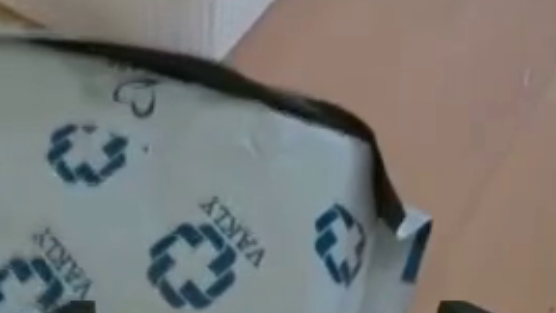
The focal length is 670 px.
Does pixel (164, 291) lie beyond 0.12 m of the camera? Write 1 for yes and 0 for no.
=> 1
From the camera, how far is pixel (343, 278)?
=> Estimated at 19.2 cm.
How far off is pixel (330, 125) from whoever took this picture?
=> 21.3 cm.
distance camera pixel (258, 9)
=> Around 28.8 cm.
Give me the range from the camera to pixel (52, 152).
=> The depth is 19.7 cm.
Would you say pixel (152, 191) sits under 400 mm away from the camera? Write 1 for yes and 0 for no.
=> 1
